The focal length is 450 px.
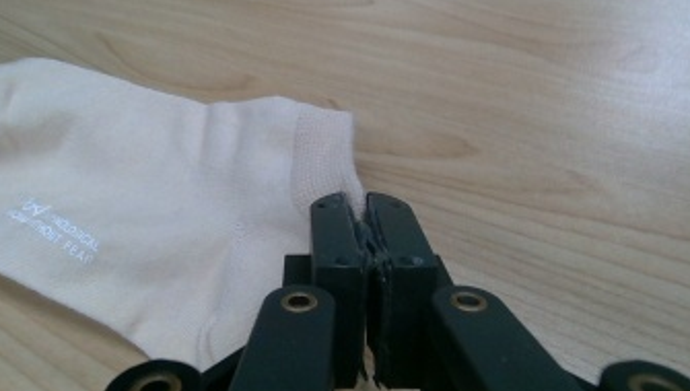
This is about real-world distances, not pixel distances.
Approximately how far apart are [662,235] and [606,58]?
0.070 metres

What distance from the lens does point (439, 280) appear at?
3.15 inches

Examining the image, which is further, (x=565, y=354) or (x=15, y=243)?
(x=15, y=243)

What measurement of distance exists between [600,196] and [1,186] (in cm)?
19.8

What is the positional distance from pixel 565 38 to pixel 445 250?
0.325 ft

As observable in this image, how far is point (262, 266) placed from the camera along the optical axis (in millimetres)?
110

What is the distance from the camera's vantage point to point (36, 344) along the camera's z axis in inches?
5.10

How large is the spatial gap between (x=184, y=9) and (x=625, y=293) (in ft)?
0.709

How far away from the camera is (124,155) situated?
0.148 metres

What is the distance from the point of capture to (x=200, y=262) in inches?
4.52

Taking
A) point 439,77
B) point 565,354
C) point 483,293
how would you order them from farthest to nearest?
1. point 439,77
2. point 565,354
3. point 483,293

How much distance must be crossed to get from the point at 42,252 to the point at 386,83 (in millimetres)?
129

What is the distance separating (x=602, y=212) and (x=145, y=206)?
0.436ft

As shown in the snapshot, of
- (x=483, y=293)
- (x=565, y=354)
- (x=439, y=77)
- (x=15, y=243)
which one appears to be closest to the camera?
(x=483, y=293)

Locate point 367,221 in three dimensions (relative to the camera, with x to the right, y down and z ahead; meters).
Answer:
(0.005, 0.006, 0.096)

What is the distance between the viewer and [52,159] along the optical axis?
155mm

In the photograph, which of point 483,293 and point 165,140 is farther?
point 165,140

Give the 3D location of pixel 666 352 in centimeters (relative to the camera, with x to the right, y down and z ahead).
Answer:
(7.6, 3.7, 10.8)

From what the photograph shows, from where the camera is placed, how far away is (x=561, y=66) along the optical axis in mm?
163

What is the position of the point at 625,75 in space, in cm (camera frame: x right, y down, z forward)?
(9.5, -4.1, 15.7)

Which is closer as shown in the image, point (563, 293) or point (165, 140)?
point (563, 293)

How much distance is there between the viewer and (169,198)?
0.433 ft

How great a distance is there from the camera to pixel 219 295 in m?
0.108
